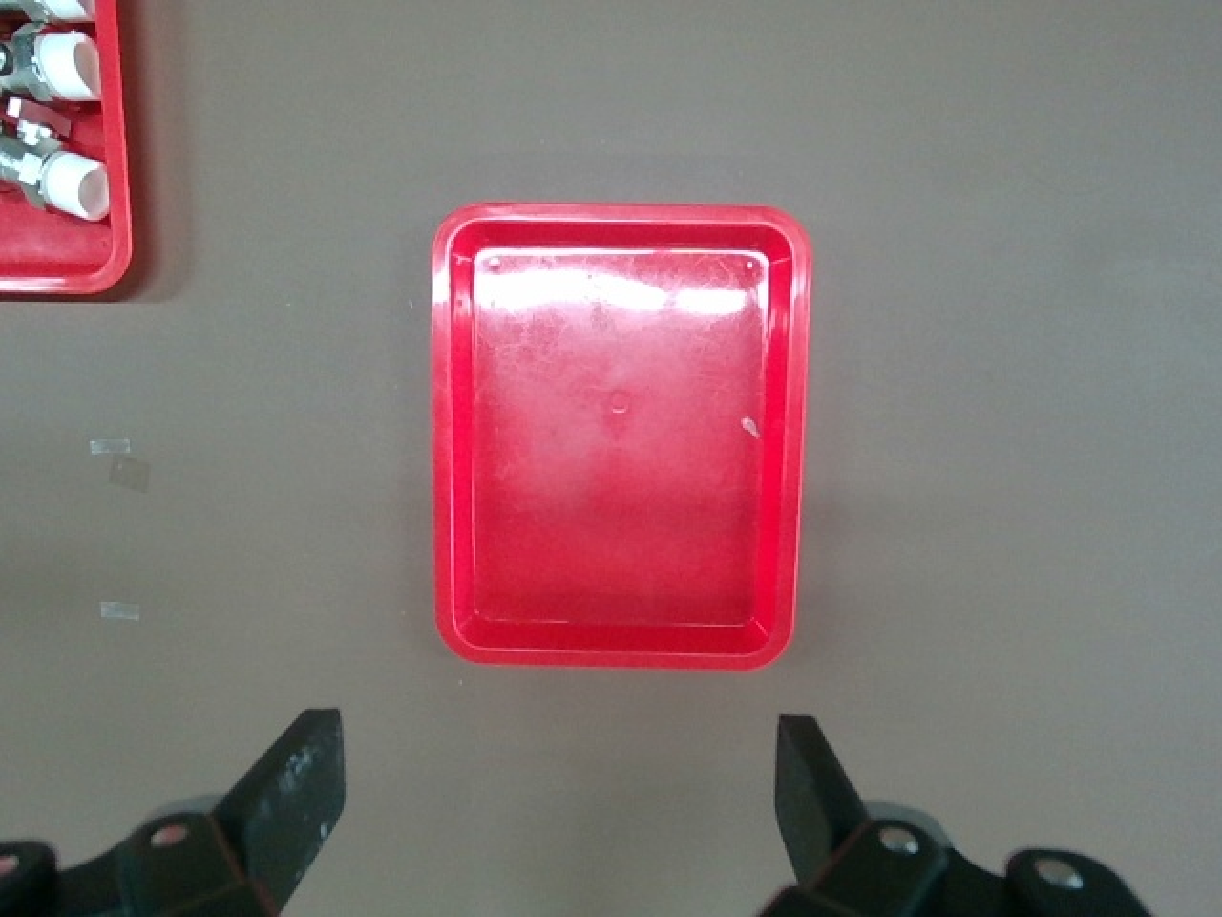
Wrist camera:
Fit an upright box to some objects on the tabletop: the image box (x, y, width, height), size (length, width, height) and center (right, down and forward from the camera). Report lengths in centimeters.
- red plastic tray: [433, 204, 378, 465]; [32.8, 26.2, 3.0]; [0.6, -1.3, 54.2] cm

